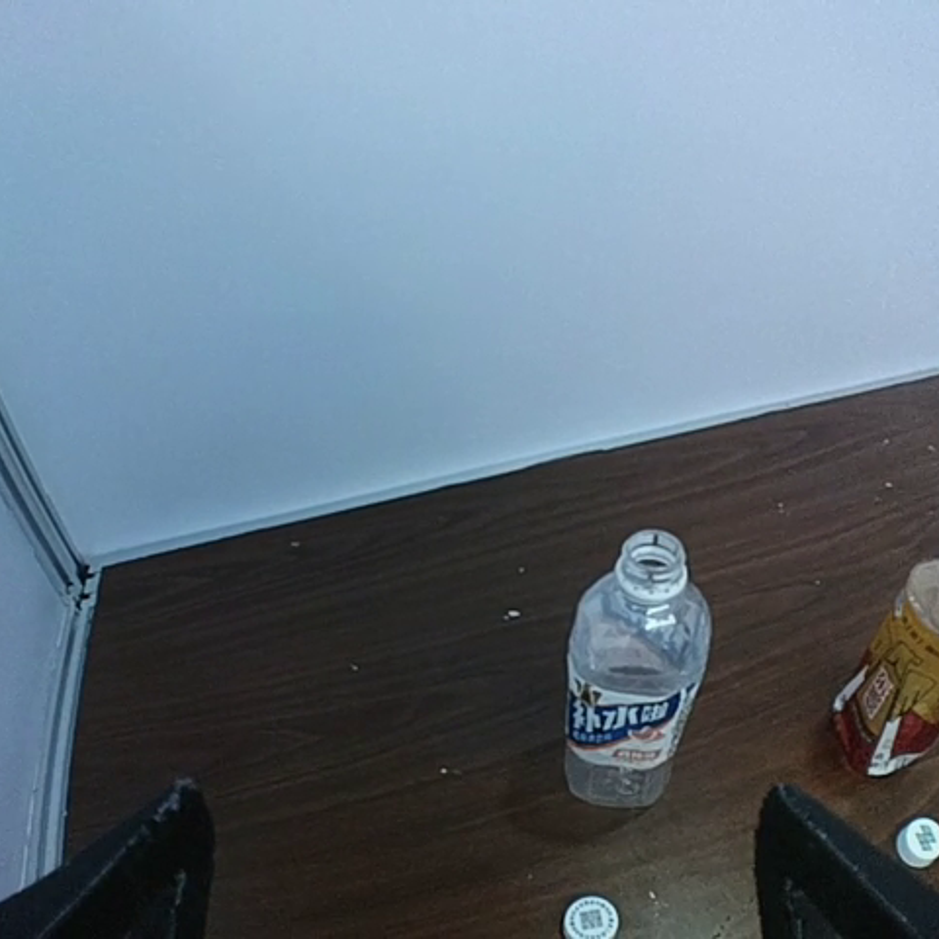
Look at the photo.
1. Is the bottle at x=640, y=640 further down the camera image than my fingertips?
no
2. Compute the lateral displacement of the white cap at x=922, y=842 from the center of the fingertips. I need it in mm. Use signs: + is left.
-270
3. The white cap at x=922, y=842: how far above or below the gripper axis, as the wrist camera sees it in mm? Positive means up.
-233
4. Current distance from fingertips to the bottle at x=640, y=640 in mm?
193
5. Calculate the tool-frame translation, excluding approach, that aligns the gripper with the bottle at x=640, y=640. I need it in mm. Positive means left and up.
(-68, -85)
